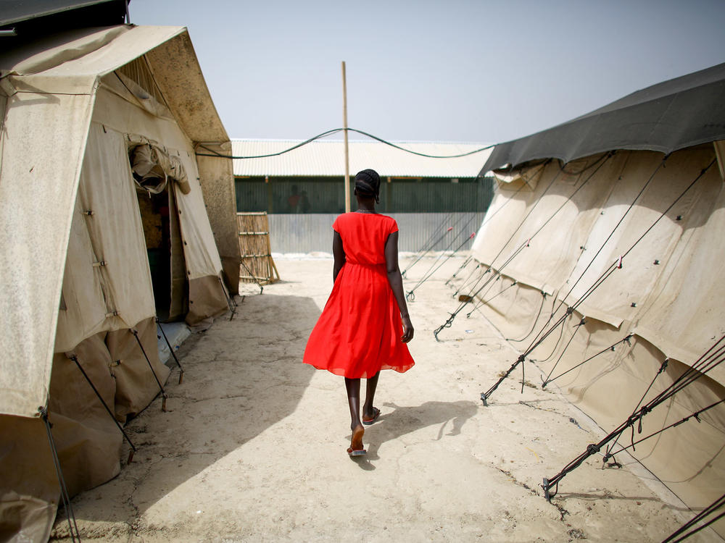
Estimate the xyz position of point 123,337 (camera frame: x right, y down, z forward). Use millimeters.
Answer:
(-1975, 548, 3590)

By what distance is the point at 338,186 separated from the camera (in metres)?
15.1

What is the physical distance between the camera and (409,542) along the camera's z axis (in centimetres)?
228

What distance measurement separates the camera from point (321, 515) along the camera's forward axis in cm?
246

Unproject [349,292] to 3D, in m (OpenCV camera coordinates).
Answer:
(-0.09, 0.14, 3.01)

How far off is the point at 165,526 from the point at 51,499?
0.65 m

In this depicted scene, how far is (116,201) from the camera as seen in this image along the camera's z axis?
3.77 metres

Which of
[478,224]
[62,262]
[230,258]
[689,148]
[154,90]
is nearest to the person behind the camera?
[62,262]

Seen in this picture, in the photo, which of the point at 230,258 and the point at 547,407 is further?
the point at 230,258

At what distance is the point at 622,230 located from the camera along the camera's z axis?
4.36 m

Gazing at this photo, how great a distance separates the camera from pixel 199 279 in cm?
631

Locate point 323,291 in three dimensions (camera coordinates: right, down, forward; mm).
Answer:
(-811, 417, 9078)

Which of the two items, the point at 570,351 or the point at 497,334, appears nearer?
the point at 570,351

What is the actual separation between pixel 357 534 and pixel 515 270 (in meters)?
4.87

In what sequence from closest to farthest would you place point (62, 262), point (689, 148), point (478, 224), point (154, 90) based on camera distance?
1. point (62, 262)
2. point (689, 148)
3. point (154, 90)
4. point (478, 224)

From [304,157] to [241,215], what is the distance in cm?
728

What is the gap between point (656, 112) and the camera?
3.88 meters

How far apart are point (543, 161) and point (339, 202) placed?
30.5ft

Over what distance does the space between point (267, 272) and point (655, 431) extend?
816cm

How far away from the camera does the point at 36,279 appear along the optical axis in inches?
90.7

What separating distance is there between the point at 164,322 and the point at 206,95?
10.6ft

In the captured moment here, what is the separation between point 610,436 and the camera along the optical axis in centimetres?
246

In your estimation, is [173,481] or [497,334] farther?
[497,334]
